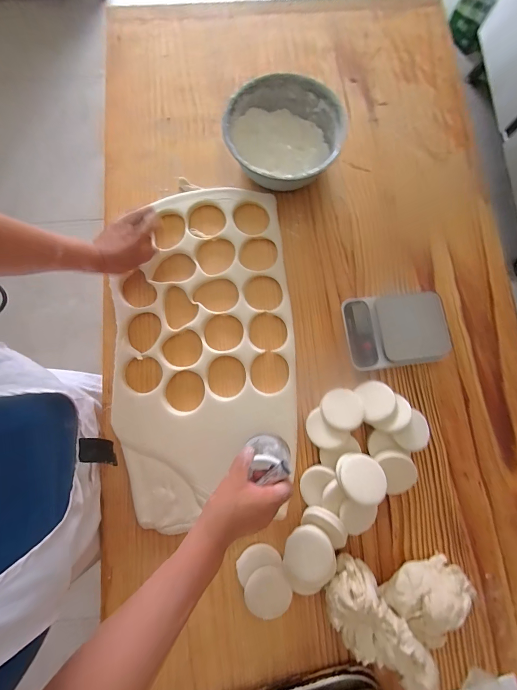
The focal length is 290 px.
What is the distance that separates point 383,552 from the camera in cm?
47.2

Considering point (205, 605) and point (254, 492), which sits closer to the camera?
point (254, 492)

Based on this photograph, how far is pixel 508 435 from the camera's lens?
512mm

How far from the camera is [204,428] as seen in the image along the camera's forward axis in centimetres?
50.2

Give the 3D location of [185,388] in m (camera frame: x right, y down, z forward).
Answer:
(-0.126, 0.076, 0.508)

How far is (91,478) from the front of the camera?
425mm

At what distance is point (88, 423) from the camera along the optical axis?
0.475 metres

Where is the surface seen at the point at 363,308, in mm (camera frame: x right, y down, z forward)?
(185, -64, 517)

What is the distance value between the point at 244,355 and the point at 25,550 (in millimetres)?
366

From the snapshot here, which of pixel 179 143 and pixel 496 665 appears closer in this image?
pixel 496 665

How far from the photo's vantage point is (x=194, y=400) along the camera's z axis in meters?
0.507

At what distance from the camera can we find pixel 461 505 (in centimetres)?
48.9

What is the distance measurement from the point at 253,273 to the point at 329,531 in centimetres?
44.2

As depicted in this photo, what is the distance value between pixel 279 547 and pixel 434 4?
1112mm

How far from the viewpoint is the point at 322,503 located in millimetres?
461

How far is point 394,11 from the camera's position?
63.0cm

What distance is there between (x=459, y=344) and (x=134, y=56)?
3.075 ft

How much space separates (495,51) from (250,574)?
2.042 metres

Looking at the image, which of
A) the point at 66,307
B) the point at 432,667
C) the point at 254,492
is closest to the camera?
the point at 254,492

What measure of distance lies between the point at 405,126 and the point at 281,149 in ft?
0.928

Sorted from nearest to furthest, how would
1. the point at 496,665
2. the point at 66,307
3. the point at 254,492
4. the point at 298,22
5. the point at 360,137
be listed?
the point at 254,492 < the point at 496,665 < the point at 360,137 < the point at 298,22 < the point at 66,307

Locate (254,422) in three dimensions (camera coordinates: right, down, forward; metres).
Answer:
(-0.007, 0.134, 0.506)
